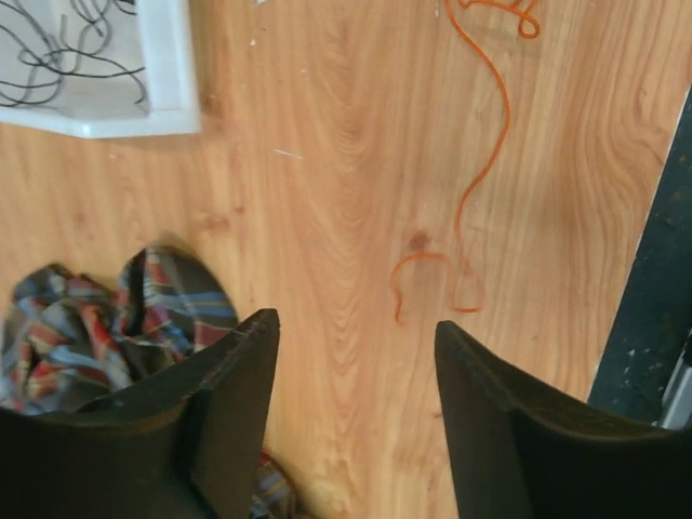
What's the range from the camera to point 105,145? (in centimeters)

It's about 39.9cm away.

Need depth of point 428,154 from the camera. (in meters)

Its depth is about 0.264m.

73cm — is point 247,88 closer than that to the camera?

Yep

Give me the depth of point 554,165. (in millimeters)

Depth: 234mm.

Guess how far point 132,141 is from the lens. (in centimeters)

It's about 38.2cm away.

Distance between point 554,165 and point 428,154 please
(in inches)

Roughly 2.6in in a straight line.

